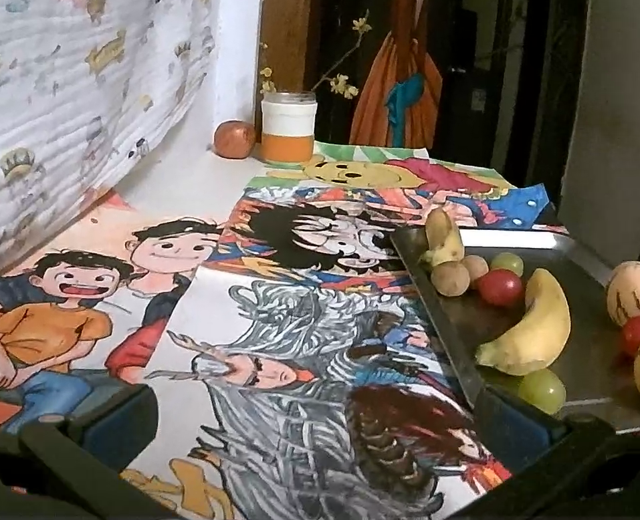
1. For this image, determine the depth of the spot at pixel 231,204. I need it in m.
Roughly 0.528 m.
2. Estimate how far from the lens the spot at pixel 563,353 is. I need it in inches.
Roughly 11.5 in.
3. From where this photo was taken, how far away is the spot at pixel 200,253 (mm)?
Roughly 398 mm.
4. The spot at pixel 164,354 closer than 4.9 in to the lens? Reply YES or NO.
NO.
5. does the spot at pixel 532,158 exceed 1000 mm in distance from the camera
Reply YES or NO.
YES.
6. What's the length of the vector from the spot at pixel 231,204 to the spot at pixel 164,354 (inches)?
Roughly 11.6 in.
